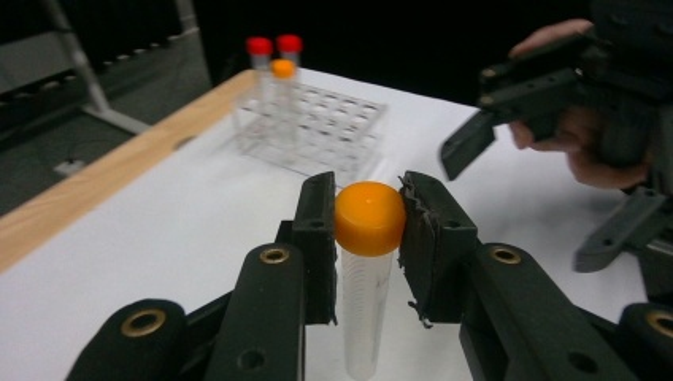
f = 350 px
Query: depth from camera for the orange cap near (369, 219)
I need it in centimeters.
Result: 9.2 centimeters
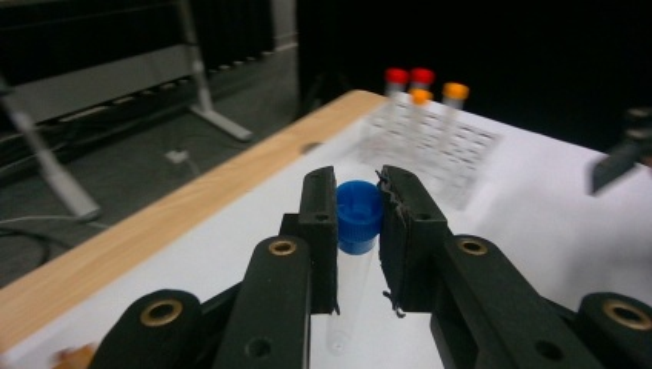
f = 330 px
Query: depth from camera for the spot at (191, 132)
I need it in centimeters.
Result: 171.3 centimeters
